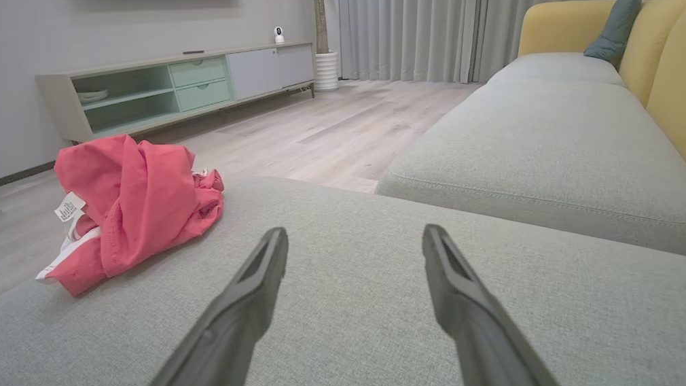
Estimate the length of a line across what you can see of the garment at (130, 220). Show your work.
Physical span ≈ 17.6 cm
Edge pixels: (57, 209), (203, 232)
Apparent span = √((203 - 57)² + (232 - 209)²) = 148 px
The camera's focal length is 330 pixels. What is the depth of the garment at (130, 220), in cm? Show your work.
Depth = focal length · physical span / apparent span = 330 · 17.6 / 148 = 39.2 cm
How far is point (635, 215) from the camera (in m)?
0.48
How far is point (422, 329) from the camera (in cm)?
26.3
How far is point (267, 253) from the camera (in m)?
0.10
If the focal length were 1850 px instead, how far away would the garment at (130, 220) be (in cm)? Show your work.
Depth = focal length · physical span / apparent span = 1850 · 17.6 / 148 = 220.0 cm
